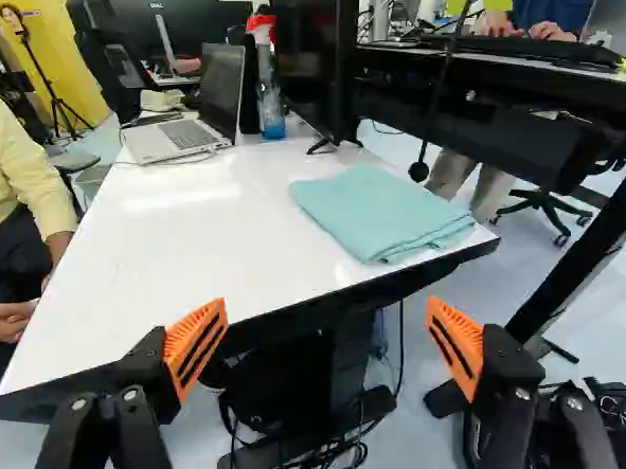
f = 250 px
spatial distance the laptop located at (185, 138) to the green towel located at (381, 212) - 23.5 inches
spatial distance the spot at pixel (432, 451) to the table located at (196, 242) - 36.7 inches
spatial distance the spot at pixel (156, 255) to the spot at pixel (536, 252) - 74.8 inches
spatial distance the spot at pixel (219, 305) to the spot at pixel (543, 166) - 21.4 inches
spatial distance the spot at pixel (534, 211) to the spot at pixel (52, 113) - 204.7 inches
depth difference (the spot at pixel (432, 451) farther than the table located at (196, 242)) - 14.6 inches
camera depth of the green towel located at (381, 212) - 15.8 inches
the spot at pixel (219, 305) z-depth - 6.9 inches
